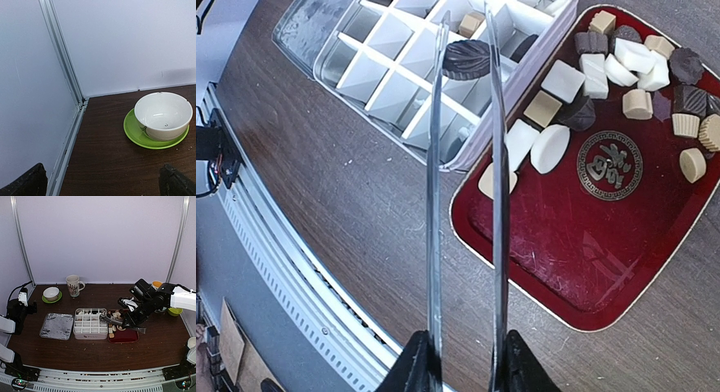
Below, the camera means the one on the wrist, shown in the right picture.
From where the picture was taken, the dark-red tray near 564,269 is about 210 mm away.
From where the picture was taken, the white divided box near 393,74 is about 199 mm away.
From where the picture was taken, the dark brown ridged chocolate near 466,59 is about 142 mm away.
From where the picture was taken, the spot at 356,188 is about 275 mm away.
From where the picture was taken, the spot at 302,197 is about 304 mm away.
